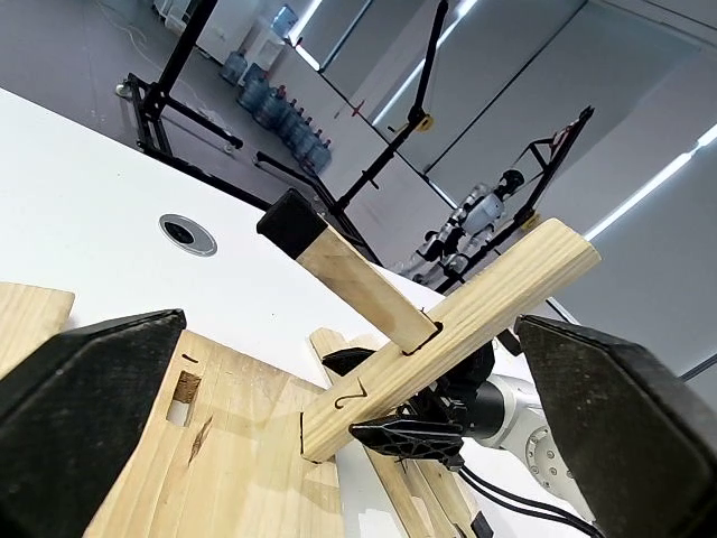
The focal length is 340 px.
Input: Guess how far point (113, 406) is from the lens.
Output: roughly 6.7 cm
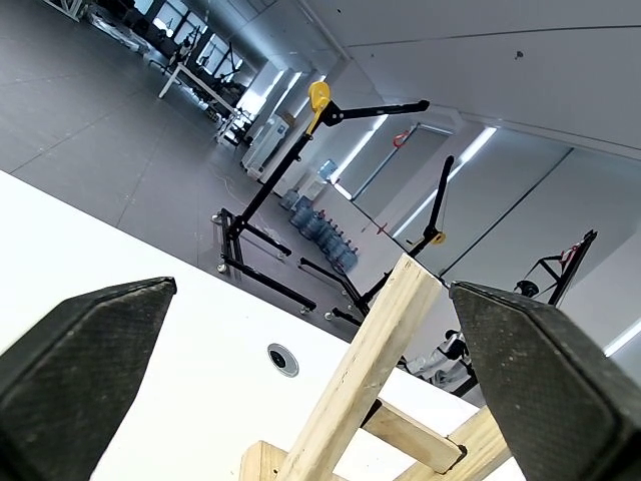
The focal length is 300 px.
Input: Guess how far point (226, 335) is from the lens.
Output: roughly 39.6 cm
